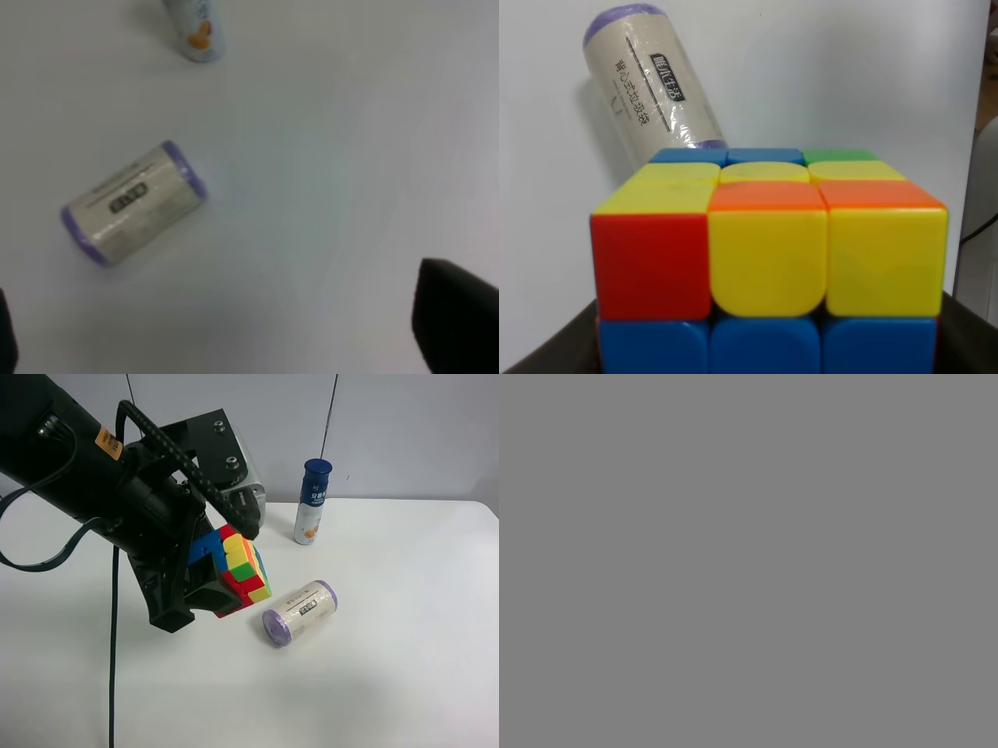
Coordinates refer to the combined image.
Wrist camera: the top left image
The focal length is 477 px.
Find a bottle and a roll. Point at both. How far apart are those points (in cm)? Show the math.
Bottle: at (195, 31), depth: about 49.5 cm
Roll: at (132, 203), depth: about 40.2 cm
Offset across the image: about 18.1 cm
Depth offset = 49.5 - 40.2 = 9.3 cm
Straight-line distance = sqrt(offset across the image^2 + depth offset^2) = sqrt(18.1^2 + 9.3^2) = 20.3 cm
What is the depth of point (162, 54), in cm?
55.5
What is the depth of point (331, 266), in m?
0.399
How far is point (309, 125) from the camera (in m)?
0.467
